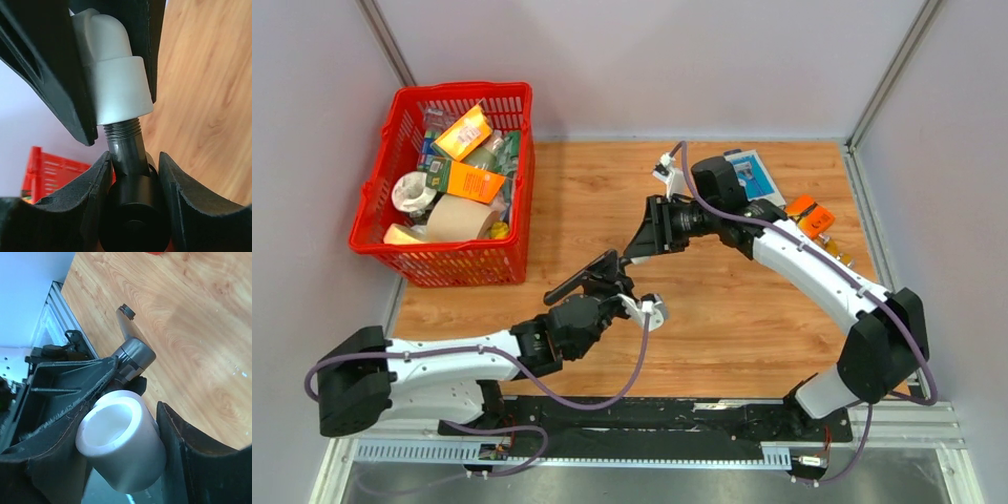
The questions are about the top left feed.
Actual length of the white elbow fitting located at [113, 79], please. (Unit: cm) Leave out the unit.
5

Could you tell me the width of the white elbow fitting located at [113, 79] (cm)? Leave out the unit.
3

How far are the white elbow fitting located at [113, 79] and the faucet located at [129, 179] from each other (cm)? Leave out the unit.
4

